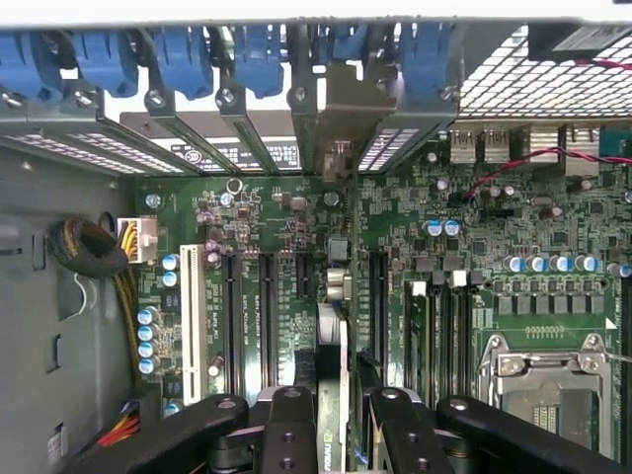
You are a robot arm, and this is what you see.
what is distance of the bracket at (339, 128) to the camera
Approximately 12.5 centimeters.
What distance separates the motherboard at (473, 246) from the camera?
21.8 centimeters from the camera.
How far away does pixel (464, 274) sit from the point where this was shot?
Approximately 20.1 centimeters.
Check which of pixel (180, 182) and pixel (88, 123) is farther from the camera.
Pixel (180, 182) is deeper.
